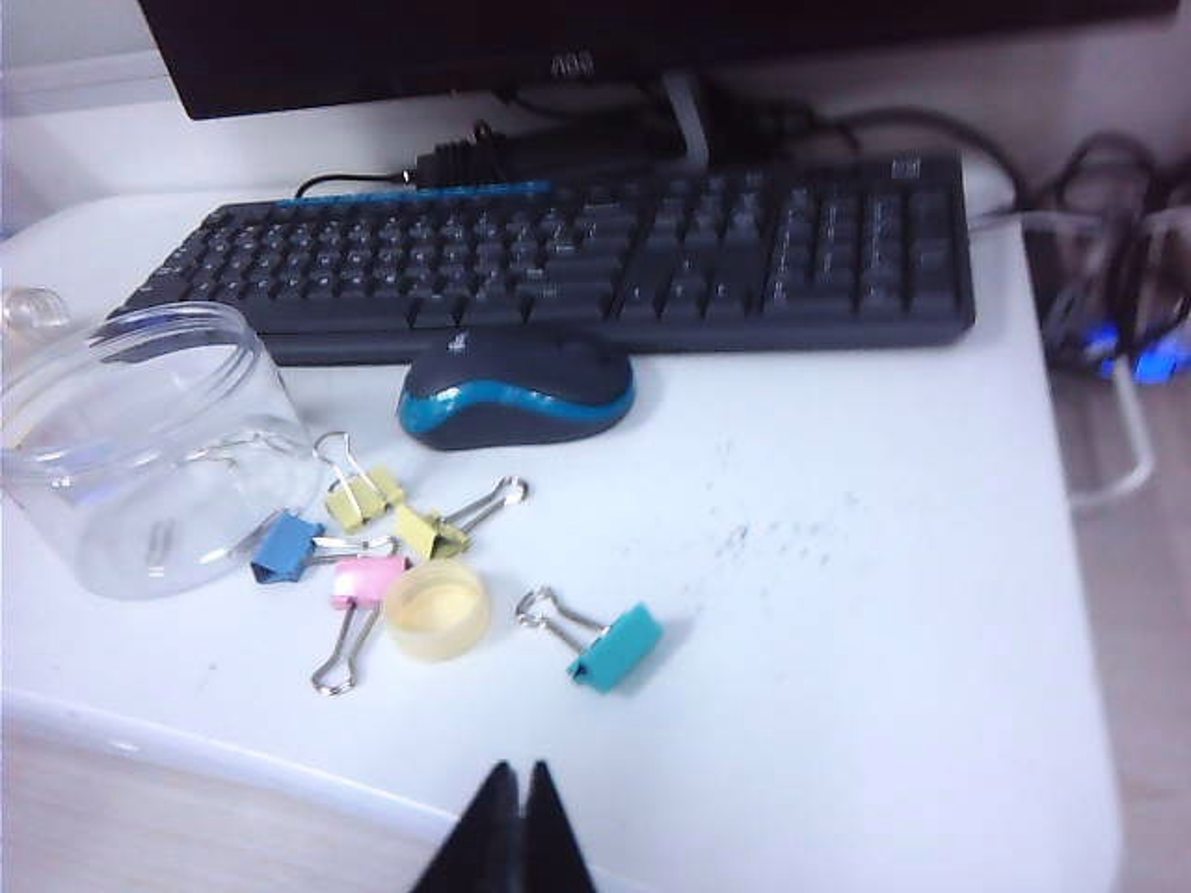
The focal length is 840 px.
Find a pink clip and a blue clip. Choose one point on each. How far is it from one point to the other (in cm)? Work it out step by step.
Pink clip: pixel (361, 577), depth ≈ 28.4 cm
Blue clip: pixel (294, 544), depth ≈ 30.7 cm
Gap in the image plane ≈ 3.2 cm
Depth gap = 30.7 − 28.4 = 2.3 cm
Distance = √(gap in the image plane² + depth gap²) = √(3.2² + 2.3²) = 3.9 cm
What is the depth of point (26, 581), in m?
0.327
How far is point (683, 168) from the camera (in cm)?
52.9
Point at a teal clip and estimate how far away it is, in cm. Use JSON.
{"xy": [622, 642], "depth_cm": 23.8}
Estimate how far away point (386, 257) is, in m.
0.451
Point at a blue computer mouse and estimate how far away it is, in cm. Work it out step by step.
Position in the image: (486, 386)
Edges: (402, 393), (631, 376)
Size in the image = √((631 − 402)² + (393 − 376)²) = 230 px
Real size ≈ 9.1 cm
Distance = focal length × real size ÷ size in the image = 840 × 9.1 ÷ 230 = 33.2 cm
